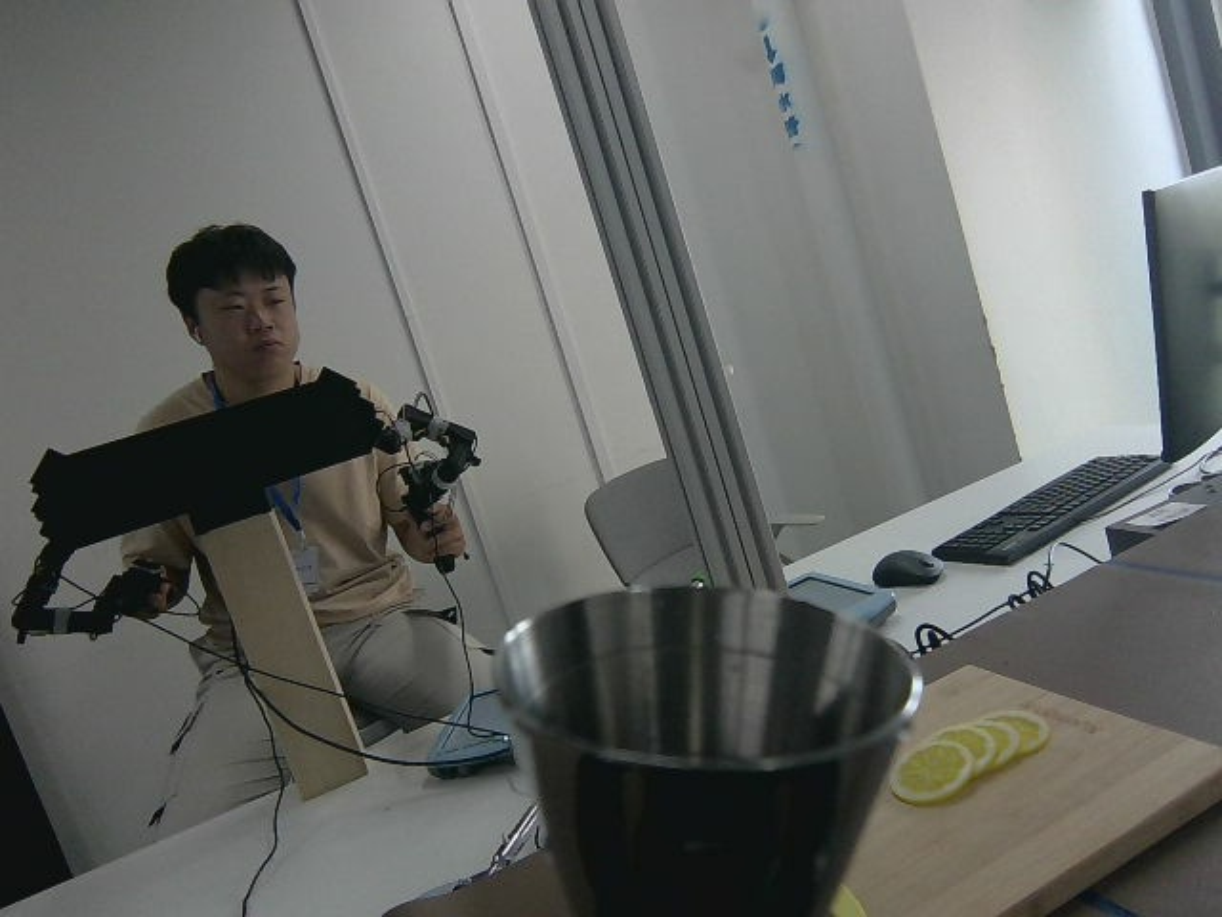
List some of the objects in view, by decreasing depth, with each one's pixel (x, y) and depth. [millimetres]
black keyboard: [1032, 522], 1352 mm
black computer mouse: [900, 568], 1324 mm
computer monitor: [1182, 220], 1018 mm
lemon slice: [1032, 728], 623 mm
lemon slice: [980, 742], 612 mm
lemon slice: [1007, 740], 611 mm
lemon slice: [930, 772], 603 mm
wooden cutting board: [1026, 837], 522 mm

